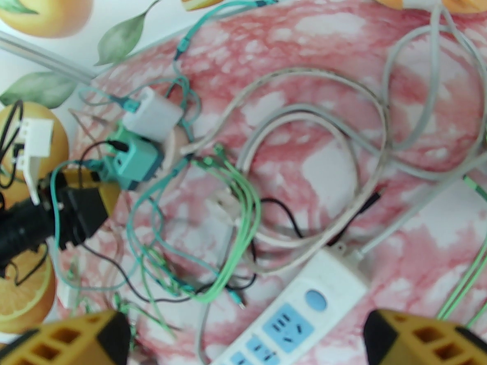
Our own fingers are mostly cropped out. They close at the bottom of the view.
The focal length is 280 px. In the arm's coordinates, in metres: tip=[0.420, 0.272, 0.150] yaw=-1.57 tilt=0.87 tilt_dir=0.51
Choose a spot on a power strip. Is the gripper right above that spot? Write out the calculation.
Power strip: at (330, 285)
Where the gripper would land: (329, 298)
Offset right in the picture ≈ 0.001 m
Offset up in the picture ≈ 0.010 m
Picture right, in the arm's axes = (cos(yaw), sin(yaw)) = (cos(-1.57), sin(-1.57)) = (0.001, -1.000)
Picture up, in the arm's axes = (-sin(yaw), cos(yaw)) = (1.000, 0.001)
Move = offset right · picture right + offset up · picture up = 0.001 · (0.001, -1.000) + 0.010 · (1.000, 0.001) = (0.010, -0.001) m
Goal = tip + move = (0.420, 0.272) + (0.010, -0.001) = (0.430, 0.271) m
Distance to move = √(0.010² + (-0.001)²) = 0.010 m
Lined up (within 0.02 m)? 0.010 < 0.02, so yes
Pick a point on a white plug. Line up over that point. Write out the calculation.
White plug: at (154, 120)
Where the gripper would land: (329, 298)
Offset right in the picture ≈ -0.162 m
Offset up in the picture ≈ 0.179 m
Picture right, in the arm's axes = (cos(yaw), sin(yaw)) = (cos(-1.57), sin(-1.57)) = (0.001, -1.000)
Picture up, in the arm's axes = (-sin(yaw), cos(yaw)) = (1.000, 0.001)
Move = offset right · picture right + offset up · picture up = -0.162 · (0.001, -1.000) + 0.179 · (1.000, 0.001) = (0.179, 0.162) m
Goal = tip + move = (0.420, 0.272) + (0.179, 0.162) = (0.599, 0.434) m
Distance to move = √(0.179² + 0.162²) = 0.241 m
Lined up before moving (within 0.02 m)? 0.241 ≥ 0.02, so no
